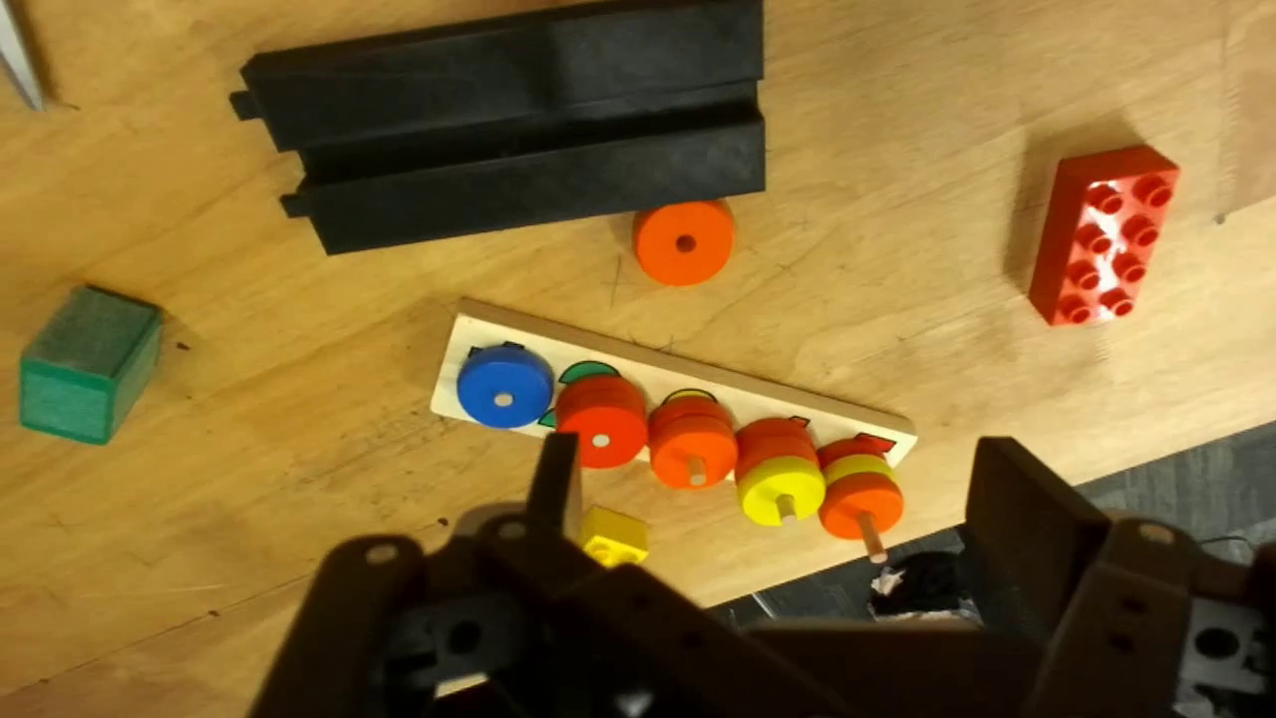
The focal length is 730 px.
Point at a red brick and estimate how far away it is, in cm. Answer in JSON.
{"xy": [1107, 238], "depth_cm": 26.1}
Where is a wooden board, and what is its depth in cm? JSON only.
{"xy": [652, 372], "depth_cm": 30.0}
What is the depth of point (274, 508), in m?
0.350
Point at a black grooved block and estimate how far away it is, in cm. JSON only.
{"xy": [518, 111], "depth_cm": 22.2}
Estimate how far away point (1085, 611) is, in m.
0.090
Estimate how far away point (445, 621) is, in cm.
11.1
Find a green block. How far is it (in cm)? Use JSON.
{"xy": [91, 363], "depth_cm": 24.5}
